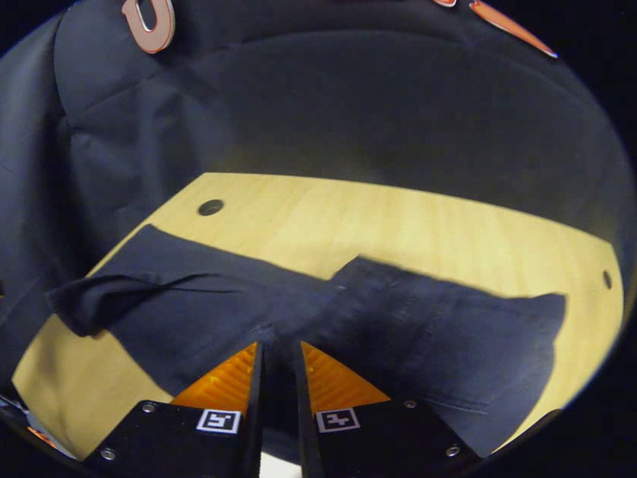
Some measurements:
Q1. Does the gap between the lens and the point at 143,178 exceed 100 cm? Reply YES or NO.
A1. NO.

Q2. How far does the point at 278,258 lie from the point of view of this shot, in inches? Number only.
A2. 11.7

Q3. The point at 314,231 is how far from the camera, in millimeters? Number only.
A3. 341

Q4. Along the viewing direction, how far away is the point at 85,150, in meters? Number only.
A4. 0.378

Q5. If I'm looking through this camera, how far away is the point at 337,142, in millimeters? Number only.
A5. 394

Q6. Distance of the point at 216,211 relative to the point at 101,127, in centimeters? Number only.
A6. 45.0

